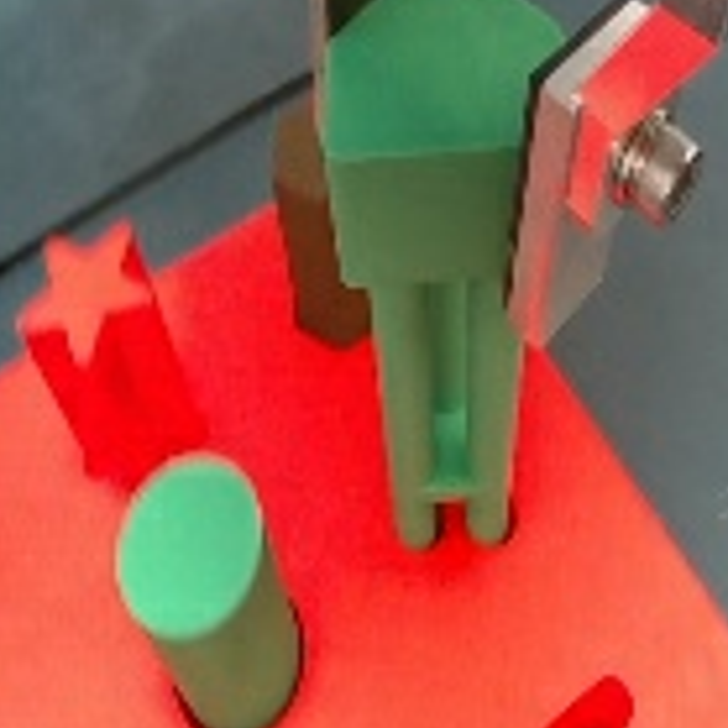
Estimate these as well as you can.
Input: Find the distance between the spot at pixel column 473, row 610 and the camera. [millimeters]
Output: 220 millimeters.
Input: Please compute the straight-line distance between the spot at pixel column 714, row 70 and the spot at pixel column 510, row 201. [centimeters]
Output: 28.4 centimeters.
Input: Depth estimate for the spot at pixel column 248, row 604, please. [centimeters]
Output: 18.0 centimeters.
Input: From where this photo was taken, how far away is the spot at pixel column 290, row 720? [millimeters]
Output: 213 millimeters.
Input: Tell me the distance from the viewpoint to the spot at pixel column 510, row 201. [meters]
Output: 0.140 meters.
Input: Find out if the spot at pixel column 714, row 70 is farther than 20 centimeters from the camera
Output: Yes.
